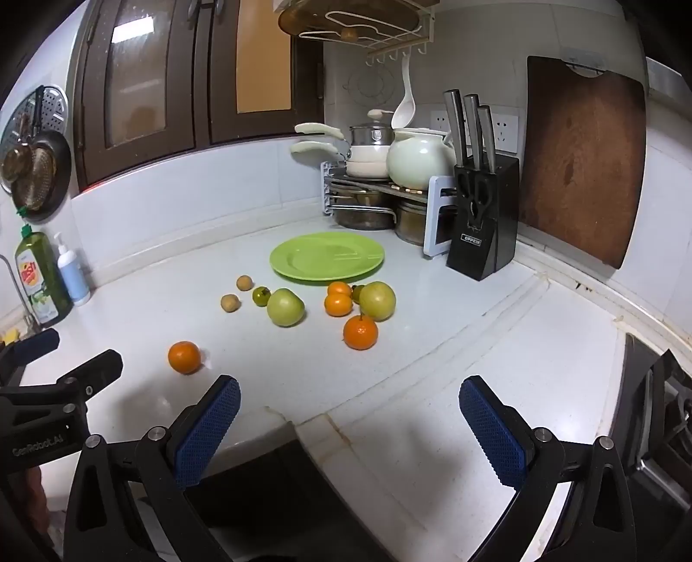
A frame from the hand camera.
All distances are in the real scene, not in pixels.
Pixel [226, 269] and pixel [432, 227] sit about 0.418 m from each other.
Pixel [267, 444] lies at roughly 0.220 m from the camera.
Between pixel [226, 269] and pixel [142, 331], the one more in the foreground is pixel [142, 331].
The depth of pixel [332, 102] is 0.646 m.
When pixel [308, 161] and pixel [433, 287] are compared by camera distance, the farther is pixel [308, 161].
